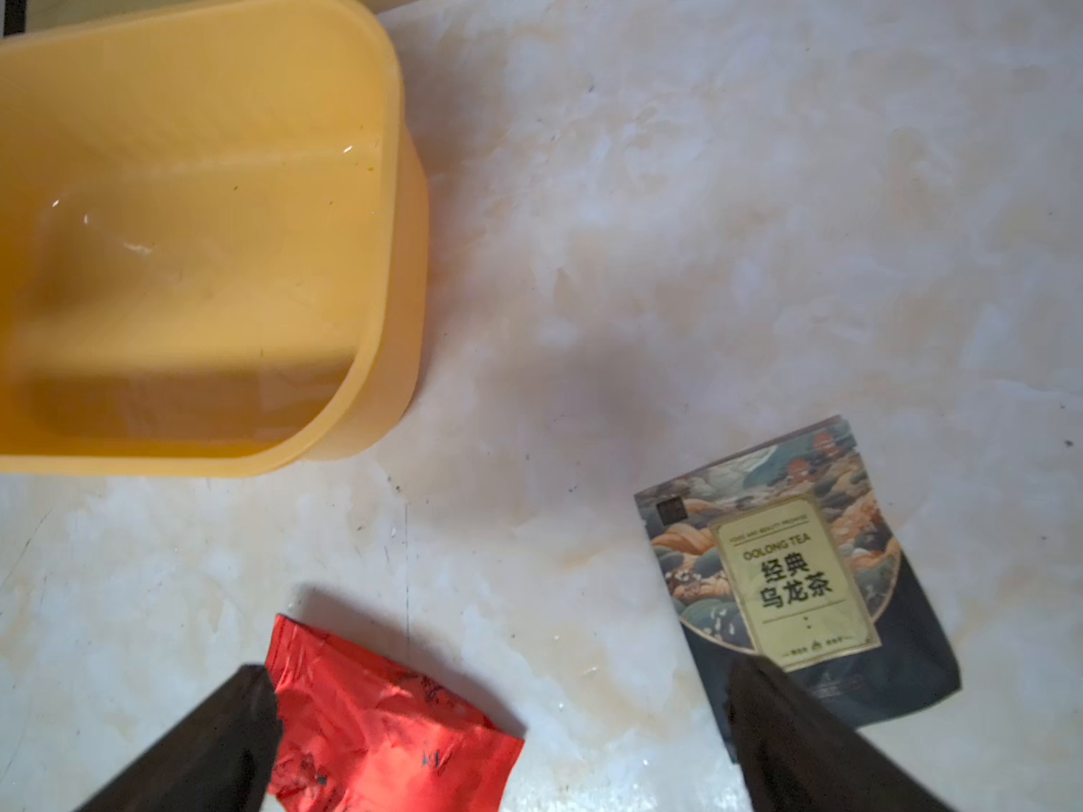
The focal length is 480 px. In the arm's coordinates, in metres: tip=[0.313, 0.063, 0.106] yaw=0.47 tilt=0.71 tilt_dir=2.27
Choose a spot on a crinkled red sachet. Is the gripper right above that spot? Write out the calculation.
Crinkled red sachet: pixel (396, 762)
Spot straight below the gripper: (548, 625)
Error right in the picture ≈ -0.055 m
Error up in the picture ≈ -0.045 m
Picture right, in the arm's axes = (cos(yaw), sin(yaw)) = (cos(0.47), sin(0.47)) = (0.892, 0.453)
Picture up, in the arm's axes = (-sin(yaw), cos(yaw)) = (-0.453, 0.892)
Move = error right × picture right + error up × picture up = -0.055 × (0.892, 0.453) + (-0.045) × (-0.453, 0.892) = (-0.029, -0.065) m
New position = tip + move = (0.313, 0.063) + (-0.029, -0.065) = (0.284, -0.002) m
Distance to move = √((-0.029)² + (-0.065)²) = 0.071 m
Lined up (within 0.02 m)? 0.071 ≥ 0.02, so no
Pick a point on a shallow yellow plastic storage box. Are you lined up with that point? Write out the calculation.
Shallow yellow plastic storage box: pixel (128, 274)
Spot straight below the gripper: (548, 625)
Error right in the picture ≈ -0.216 m
Error up in the picture ≈ 0.156 m
Picture right, in the arm's axes = (cos(yaw), sin(yaw)) = (cos(0.47), sin(0.47)) = (0.892, 0.453)
Picture up, in the arm's axes = (-sin(yaw), cos(yaw)) = (-0.453, 0.892)
Move = error right × picture right + error up × picture up = -0.216 × (0.892, 0.453) + 0.156 × (-0.453, 0.892) = (-0.263, 0.041) m
New position = tip + move = (0.313, 0.063) + (-0.263, 0.041) = (0.050, 0.104) m
Distance to move = √((-0.263)² + 0.041²) = 0.266 m
Lined up (within 0.02 m)? 0.266 ≥ 0.02, so no
